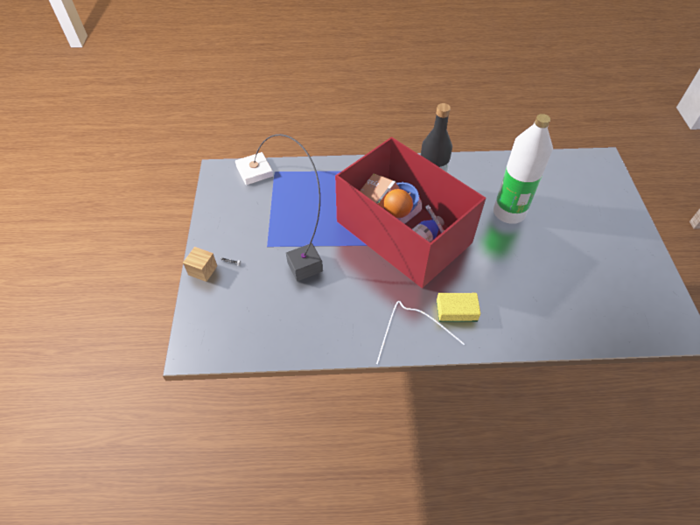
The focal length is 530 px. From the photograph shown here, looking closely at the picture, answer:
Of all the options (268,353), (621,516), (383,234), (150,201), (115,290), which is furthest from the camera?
(150,201)

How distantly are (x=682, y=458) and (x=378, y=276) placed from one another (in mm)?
1237

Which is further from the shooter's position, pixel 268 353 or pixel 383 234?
pixel 383 234

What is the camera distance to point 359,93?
9.309 ft

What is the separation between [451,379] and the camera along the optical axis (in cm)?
186.6

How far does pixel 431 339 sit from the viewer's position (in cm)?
119.7

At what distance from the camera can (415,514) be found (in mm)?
1607

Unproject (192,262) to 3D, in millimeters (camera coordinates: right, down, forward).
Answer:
(-377, -1, 1263)

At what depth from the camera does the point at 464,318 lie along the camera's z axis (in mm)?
1212

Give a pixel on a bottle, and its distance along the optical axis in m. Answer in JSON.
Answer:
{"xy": [524, 171], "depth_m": 1.254}

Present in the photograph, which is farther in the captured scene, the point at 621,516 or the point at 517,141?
the point at 621,516

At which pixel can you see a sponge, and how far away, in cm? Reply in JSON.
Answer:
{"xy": [458, 307], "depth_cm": 120.6}

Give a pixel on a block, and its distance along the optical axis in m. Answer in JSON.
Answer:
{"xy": [199, 263], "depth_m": 1.260}

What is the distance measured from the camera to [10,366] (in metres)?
1.899

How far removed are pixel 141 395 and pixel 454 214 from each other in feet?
4.112

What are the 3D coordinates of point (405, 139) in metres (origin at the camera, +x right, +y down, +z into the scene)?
(0.276, -0.612, 2.616)

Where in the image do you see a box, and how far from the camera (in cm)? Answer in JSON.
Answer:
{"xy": [378, 189], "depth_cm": 130.4}

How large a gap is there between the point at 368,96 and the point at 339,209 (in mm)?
1654

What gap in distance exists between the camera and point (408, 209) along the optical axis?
4.093ft

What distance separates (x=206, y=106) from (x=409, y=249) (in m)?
1.964

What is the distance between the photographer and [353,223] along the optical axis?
1.340 metres
